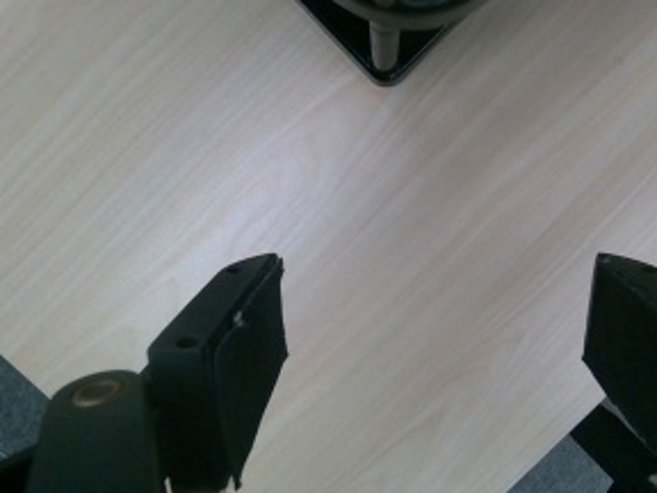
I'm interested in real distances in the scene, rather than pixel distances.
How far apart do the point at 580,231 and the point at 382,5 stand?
19.1 centimetres

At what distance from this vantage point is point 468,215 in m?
0.30

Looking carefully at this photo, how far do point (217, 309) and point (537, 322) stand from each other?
0.27m

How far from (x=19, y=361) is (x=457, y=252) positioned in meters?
0.29

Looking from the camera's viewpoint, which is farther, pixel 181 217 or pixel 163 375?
pixel 181 217

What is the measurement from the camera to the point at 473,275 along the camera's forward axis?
307 mm

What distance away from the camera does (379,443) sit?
0.32m

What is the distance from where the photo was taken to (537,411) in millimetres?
308

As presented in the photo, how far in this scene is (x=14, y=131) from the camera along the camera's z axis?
1.073 feet

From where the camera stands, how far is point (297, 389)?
323 mm

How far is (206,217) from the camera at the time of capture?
1.050 ft

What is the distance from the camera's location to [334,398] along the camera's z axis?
1.053ft

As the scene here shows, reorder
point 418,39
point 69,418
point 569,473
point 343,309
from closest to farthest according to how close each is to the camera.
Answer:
point 69,418
point 418,39
point 343,309
point 569,473

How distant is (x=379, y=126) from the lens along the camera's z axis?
0.31 meters

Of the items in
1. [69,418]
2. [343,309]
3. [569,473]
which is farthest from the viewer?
[569,473]

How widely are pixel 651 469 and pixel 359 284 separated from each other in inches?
15.52

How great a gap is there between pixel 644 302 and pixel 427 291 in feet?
0.78

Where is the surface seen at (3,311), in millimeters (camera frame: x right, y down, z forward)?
(-202, 41, 335)

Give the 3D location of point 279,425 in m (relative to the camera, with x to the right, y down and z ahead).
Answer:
(-0.031, 0.117, 0.326)

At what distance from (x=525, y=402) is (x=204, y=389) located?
0.958ft

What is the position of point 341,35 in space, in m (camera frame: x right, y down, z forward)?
(0.008, -0.124, 0.293)

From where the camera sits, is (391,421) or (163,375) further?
(391,421)

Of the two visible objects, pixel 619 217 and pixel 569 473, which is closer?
pixel 619 217
